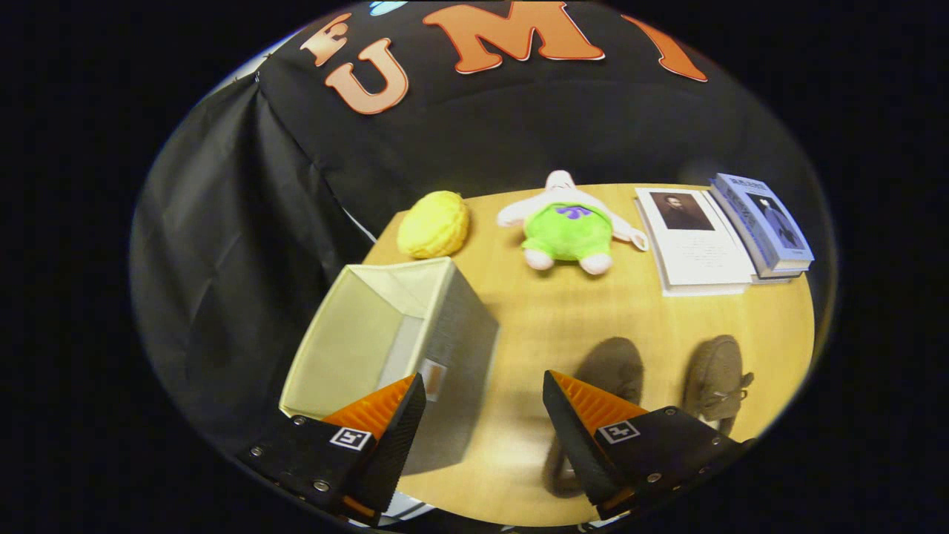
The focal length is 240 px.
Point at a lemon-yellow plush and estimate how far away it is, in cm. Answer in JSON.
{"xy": [433, 228], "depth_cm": 43.8}
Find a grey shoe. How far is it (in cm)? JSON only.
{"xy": [611, 368], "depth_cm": 26.2}
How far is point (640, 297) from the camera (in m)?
0.306
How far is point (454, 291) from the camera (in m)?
0.234
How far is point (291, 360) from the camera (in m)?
0.634
